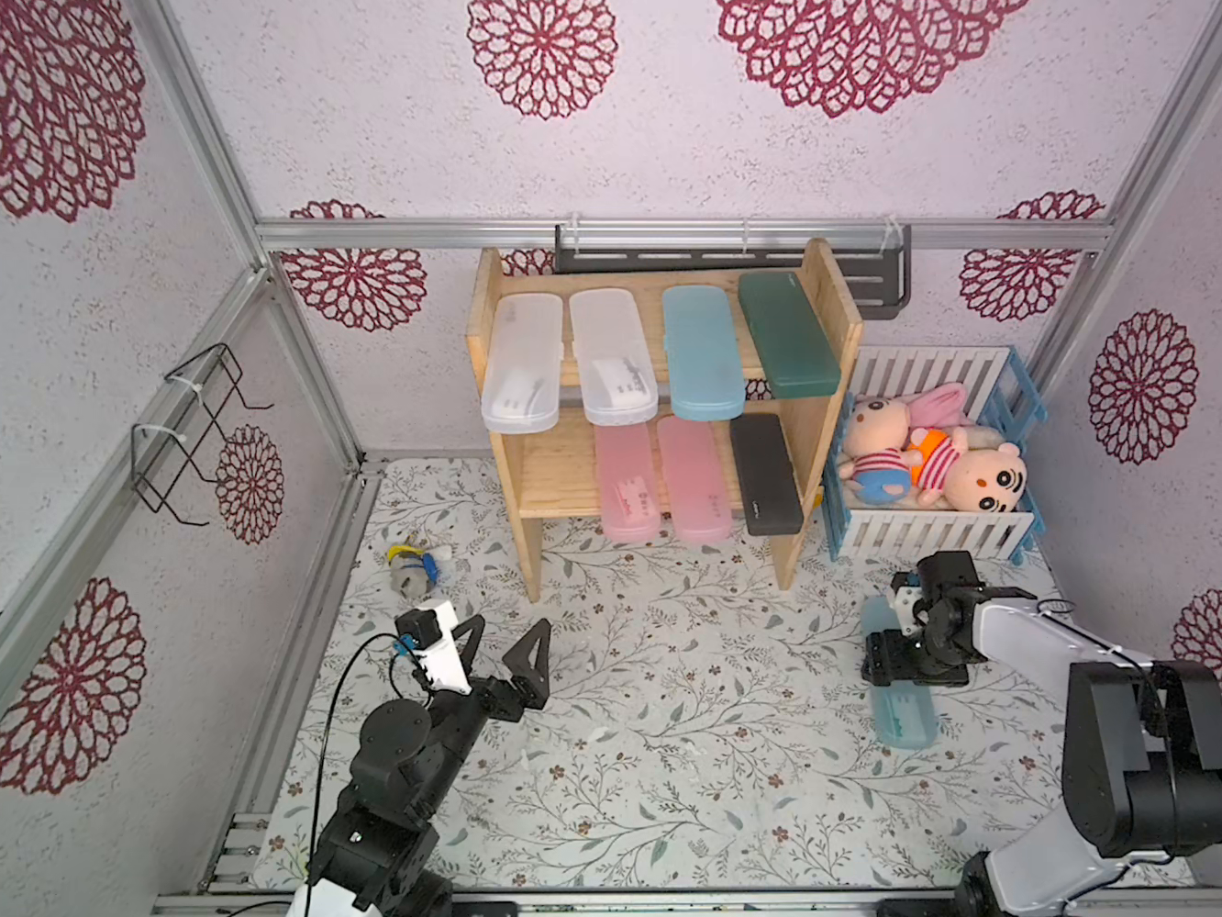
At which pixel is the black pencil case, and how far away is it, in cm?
(769, 485), 89.6 cm
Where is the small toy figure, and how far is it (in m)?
(413, 573), 1.018 m
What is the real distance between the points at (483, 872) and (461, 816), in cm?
7.3
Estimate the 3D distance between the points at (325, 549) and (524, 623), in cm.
41.1
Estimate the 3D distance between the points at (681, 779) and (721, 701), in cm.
12.1
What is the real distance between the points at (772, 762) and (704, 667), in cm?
15.7
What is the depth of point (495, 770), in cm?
88.0
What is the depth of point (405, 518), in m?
1.154
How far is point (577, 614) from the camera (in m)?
1.033
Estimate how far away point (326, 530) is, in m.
1.203
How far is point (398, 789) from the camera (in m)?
0.556
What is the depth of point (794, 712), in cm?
92.8
